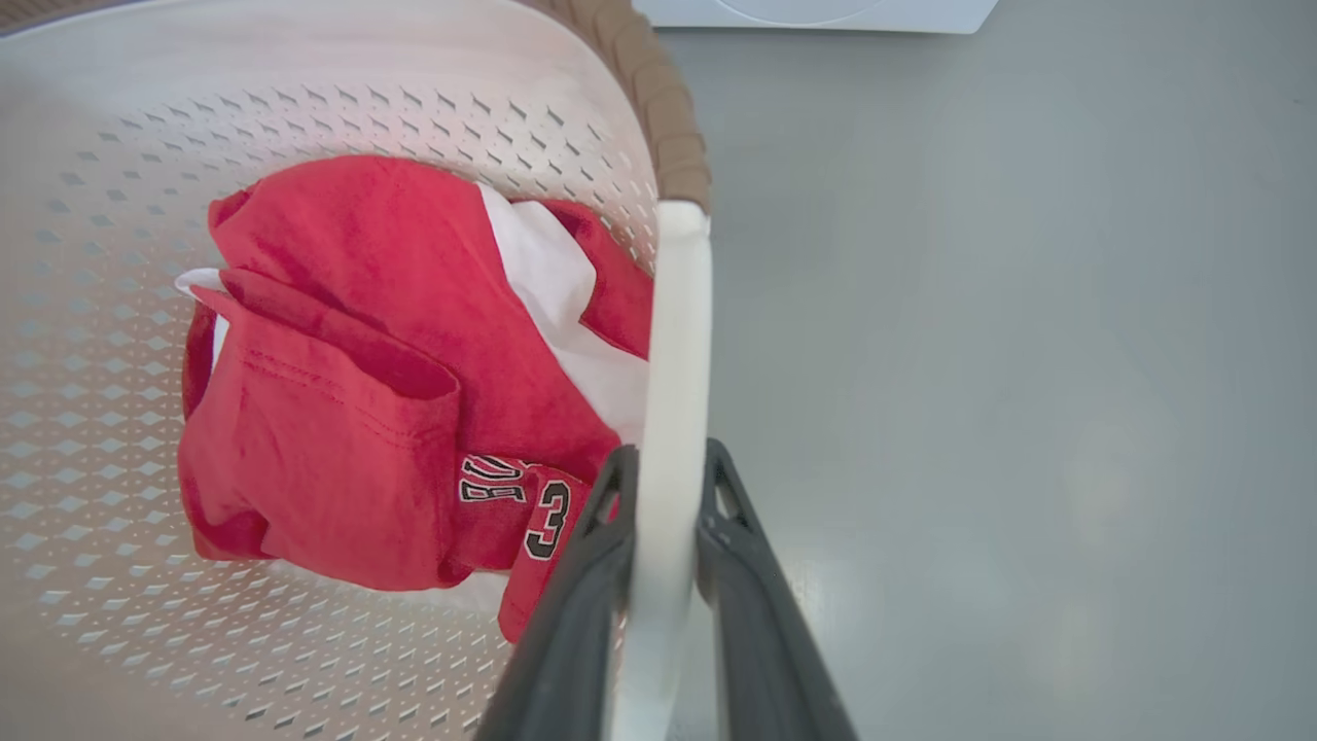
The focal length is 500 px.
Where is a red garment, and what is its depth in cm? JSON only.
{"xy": [395, 446], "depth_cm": 17.7}
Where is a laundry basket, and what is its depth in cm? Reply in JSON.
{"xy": [171, 96], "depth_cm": 16.3}
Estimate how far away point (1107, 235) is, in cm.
20.0
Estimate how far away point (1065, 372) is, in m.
0.206
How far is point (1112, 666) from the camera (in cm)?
19.8
